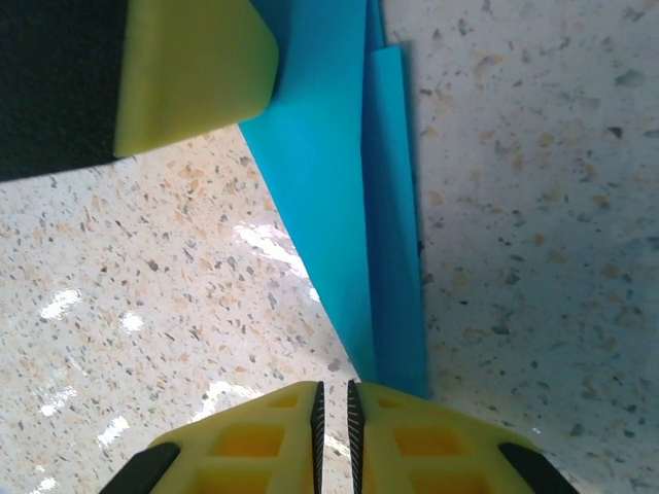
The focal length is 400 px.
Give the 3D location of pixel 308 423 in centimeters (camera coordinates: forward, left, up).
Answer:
(7.0, 0.4, -3.0)

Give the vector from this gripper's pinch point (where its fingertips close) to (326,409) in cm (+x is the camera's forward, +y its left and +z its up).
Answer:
(1.7, 0.2, -0.9)

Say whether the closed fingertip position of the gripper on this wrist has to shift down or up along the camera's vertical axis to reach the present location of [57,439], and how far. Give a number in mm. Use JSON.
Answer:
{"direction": "down", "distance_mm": 50}

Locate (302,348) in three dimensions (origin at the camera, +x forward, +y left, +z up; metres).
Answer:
(0.108, 0.008, -0.026)

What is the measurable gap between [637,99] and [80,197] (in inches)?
5.68

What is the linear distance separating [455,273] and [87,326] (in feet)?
0.43

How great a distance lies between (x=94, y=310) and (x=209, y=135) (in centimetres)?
8.3

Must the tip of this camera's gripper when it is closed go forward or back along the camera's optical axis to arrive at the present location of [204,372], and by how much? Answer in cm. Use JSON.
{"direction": "forward", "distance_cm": 3.3}

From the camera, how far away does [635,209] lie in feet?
0.23

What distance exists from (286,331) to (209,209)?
0.127ft

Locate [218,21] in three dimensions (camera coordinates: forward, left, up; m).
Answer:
(0.064, 0.018, 0.037)

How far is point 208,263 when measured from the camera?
0.370 feet

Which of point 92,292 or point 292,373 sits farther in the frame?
point 92,292

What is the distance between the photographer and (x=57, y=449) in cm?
18.1

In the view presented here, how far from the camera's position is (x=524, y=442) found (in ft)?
0.21

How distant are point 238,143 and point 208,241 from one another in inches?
1.13

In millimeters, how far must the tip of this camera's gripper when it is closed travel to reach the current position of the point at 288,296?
28

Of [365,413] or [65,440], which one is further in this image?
[65,440]

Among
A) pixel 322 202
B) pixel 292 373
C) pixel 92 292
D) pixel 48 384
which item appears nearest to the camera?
pixel 322 202

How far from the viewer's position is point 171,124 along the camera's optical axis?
6.1 cm

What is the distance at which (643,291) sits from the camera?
7.2 cm

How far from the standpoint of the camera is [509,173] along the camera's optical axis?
7.6 centimetres

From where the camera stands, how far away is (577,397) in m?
0.08

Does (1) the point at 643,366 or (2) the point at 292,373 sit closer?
(1) the point at 643,366

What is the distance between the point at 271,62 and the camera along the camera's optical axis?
0.08 m

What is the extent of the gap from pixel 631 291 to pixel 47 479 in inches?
9.78

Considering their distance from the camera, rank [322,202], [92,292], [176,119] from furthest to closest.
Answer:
[92,292] > [322,202] > [176,119]
